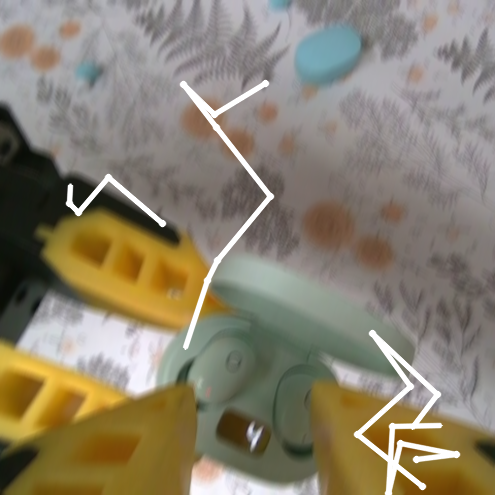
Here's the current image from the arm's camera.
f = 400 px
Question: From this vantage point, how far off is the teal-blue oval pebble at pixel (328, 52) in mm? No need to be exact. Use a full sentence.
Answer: The camera sees the teal-blue oval pebble at pixel (328, 52) at a depth of 341 millimeters.

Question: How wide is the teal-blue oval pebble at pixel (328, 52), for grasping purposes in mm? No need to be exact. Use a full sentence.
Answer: The teal-blue oval pebble at pixel (328, 52) has a width of 61 millimeters.

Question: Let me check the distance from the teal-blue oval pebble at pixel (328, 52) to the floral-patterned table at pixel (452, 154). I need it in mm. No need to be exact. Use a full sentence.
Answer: The teal-blue oval pebble at pixel (328, 52) and the floral-patterned table at pixel (452, 154) are 135 millimeters apart.

